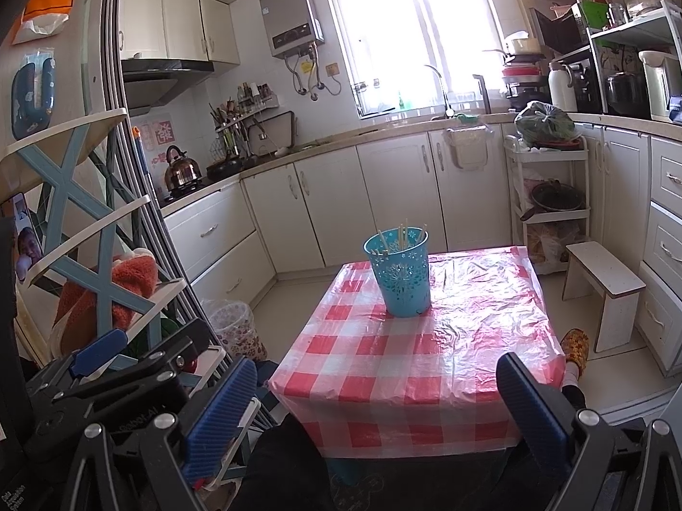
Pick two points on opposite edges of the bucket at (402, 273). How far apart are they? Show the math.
Physical span ≈ 19.5 cm
Edge pixels: (395, 229), (399, 317)
Span in pixels = √((399 - 395)² + (317 - 229)²) = 88 px
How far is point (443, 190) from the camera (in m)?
1.46
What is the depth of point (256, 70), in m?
1.69
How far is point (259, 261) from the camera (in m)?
1.77
